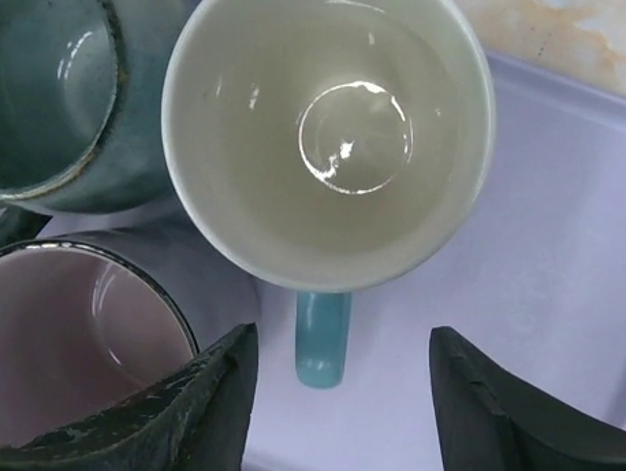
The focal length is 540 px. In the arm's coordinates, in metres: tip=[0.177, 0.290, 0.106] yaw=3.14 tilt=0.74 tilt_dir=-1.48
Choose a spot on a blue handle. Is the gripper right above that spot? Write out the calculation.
Blue handle: pixel (323, 314)
Where the gripper would land: (344, 337)
Offset right in the picture ~ -0.005 m
Offset up in the picture ~ 0.007 m
Picture right, in the arm's axes = (cos(yaw), sin(yaw)) = (cos(3.14), sin(3.14)) = (-1.000, 0.002)
Picture up, in the arm's axes = (-sin(yaw), cos(yaw)) = (-0.002, -1.000)
Move = offset right * picture right + offset up * picture up = -0.005 * (-1.000, 0.002) + 0.007 * (-0.002, -1.000) = (0.005, -0.007) m
Target = tip + move = (0.177, 0.290) + (0.005, -0.007) = (0.182, 0.283) m
Distance to move = sqrt(0.005**2 + (-0.007)**2) = 0.009 m
Lined up (within 0.02 m)? 0.009 < 0.02, so yes
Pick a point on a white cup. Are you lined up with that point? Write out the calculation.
White cup: pixel (286, 75)
Where the gripper would land: (344, 337)
Offset right in the picture ~ -0.021 m
Offset up in the picture ~ 0.075 m
Picture right, in the arm's axes = (cos(yaw), sin(yaw)) = (cos(3.14), sin(3.14)) = (-1.000, 0.002)
Picture up, in the arm's axes = (-sin(yaw), cos(yaw)) = (-0.002, -1.000)
Move = offset right * picture right + offset up * picture up = -0.021 * (-1.000, 0.002) + 0.075 * (-0.002, -1.000) = (0.021, -0.075) m
Target = tip + move = (0.177, 0.290) + (0.021, -0.075) = (0.198, 0.215) m
Distance to move = sqrt(0.021**2 + (-0.075)**2) = 0.078 m
Lined up (within 0.02 m)? 0.078 >= 0.02, so no
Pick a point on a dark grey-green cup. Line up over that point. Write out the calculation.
Dark grey-green cup: pixel (49, 30)
Where the gripper would land: (344, 337)
Offset right in the picture ~ -0.121 m
Offset up in the picture ~ 0.101 m
Picture right, in the arm's axes = (cos(yaw), sin(yaw)) = (cos(3.14), sin(3.14)) = (-1.000, 0.002)
Picture up, in the arm's axes = (-sin(yaw), cos(yaw)) = (-0.002, -1.000)
Move = offset right * picture right + offset up * picture up = -0.121 * (-1.000, 0.002) + 0.101 * (-0.002, -1.000) = (0.121, -0.101) m
Target = tip + move = (0.177, 0.290) + (0.121, -0.101) = (0.298, 0.189) m
Distance to move = sqrt(0.121**2 + (-0.101)**2) = 0.158 m
Lined up already (within 0.02 m)? 0.158 >= 0.02, so no
